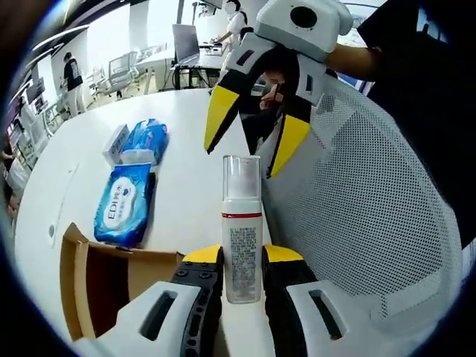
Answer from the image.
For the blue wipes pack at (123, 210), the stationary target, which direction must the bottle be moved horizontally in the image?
left
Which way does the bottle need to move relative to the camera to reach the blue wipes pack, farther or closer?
farther
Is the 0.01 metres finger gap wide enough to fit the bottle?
Nope
